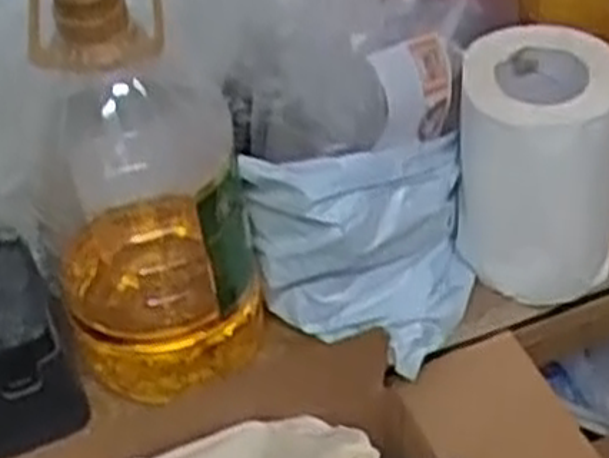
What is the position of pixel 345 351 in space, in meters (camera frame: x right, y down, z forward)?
(0.034, 0.103, 0.928)

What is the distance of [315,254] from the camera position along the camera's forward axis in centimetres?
87.5

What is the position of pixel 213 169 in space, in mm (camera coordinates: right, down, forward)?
(-67, -44, 841)

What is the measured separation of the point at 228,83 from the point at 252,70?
0.105ft

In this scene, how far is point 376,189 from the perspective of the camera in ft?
2.800

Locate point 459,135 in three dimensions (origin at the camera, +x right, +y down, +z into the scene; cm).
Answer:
(12.6, -7.6, 89.5)

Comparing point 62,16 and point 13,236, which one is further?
point 13,236

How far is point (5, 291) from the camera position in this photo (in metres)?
0.863

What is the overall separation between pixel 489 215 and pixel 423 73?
0.488 ft

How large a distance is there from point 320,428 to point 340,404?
29 millimetres

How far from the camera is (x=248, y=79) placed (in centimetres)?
91.8

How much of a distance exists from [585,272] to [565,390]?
0.956ft

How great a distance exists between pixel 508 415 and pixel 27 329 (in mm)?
477

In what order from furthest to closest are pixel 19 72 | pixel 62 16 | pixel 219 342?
1. pixel 219 342
2. pixel 19 72
3. pixel 62 16

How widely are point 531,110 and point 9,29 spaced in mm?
383

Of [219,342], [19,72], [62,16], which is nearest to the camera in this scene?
[62,16]

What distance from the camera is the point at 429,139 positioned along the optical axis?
0.879m

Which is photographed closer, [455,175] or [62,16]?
[62,16]

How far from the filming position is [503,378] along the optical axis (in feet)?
3.370

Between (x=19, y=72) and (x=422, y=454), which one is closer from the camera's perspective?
(x=19, y=72)

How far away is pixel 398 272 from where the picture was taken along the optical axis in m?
0.919

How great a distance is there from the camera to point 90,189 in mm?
861

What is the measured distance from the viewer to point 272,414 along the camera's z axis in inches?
38.33
